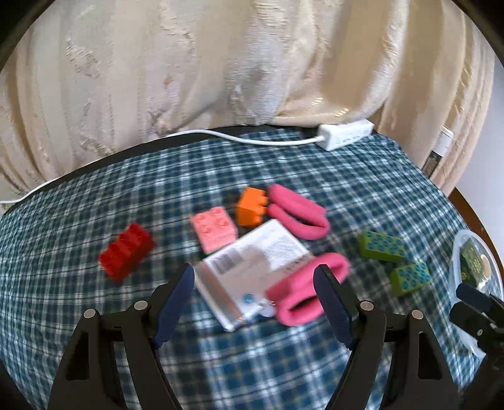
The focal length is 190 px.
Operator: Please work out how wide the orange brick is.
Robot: 30 mm
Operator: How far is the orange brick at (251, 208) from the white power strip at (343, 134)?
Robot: 266 mm
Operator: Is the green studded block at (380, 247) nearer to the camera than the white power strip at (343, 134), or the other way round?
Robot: the green studded block
